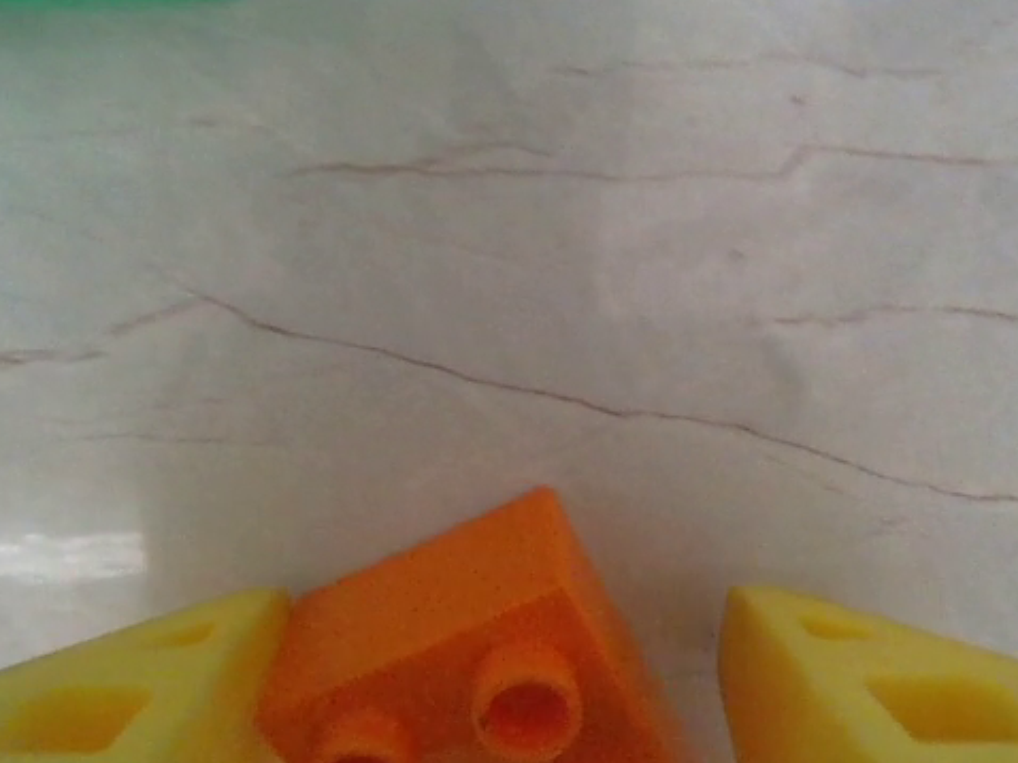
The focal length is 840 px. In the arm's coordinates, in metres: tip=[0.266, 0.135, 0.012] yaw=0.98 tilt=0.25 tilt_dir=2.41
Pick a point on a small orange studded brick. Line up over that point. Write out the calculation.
Small orange studded brick: at (461, 687)
Spot straight below the gripper: (505, 632)
Offset right in the picture ≈ -0.005 m
Offset up in the picture ≈ 0.005 m (as if seen from straight overhead; perspective puts the point's pixel below the landing spot)
Picture right, in the arm's axes = (cos(yaw), sin(yaw)) = (cos(0.98), sin(0.98)) = (0.557, 0.830)
Picture up, in the arm's axes = (-sin(yaw), cos(yaw)) = (-0.830, 0.557)
Move = offset right × picture right + offset up × picture up = -0.005 × (0.557, 0.830) + 0.005 × (-0.830, 0.557) = (-0.007, -0.001) m
New position = tip + move = (0.266, 0.135) + (-0.007, -0.001) = (0.259, 0.134) m
Length of the move = √((-0.007)² + (-0.001)²) = 0.007 m
Lined up already (within 0.02 m)? 0.007 < 0.02, so yes
